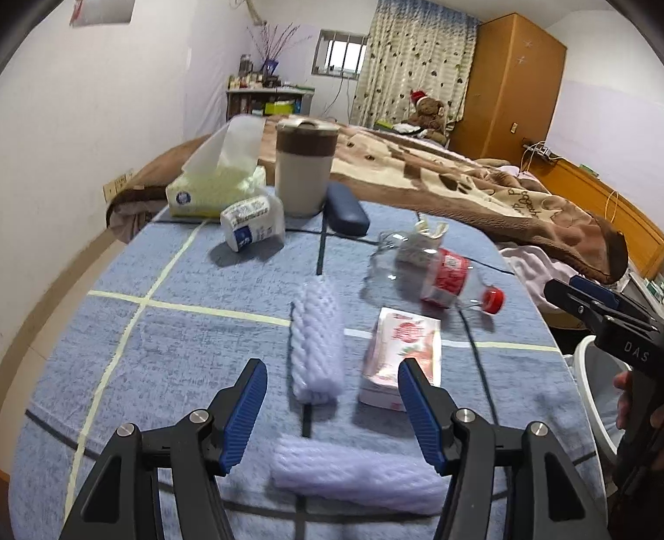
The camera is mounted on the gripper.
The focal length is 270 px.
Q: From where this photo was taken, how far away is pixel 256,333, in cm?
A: Roughly 21.0cm.
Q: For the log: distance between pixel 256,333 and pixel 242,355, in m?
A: Roughly 0.024m.
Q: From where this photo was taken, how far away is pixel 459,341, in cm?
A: Roughly 23.6cm.
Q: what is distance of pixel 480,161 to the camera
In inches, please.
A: Roughly 67.0in.
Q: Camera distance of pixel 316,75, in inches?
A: Roughly 83.1in.
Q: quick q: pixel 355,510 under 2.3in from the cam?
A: Nope.
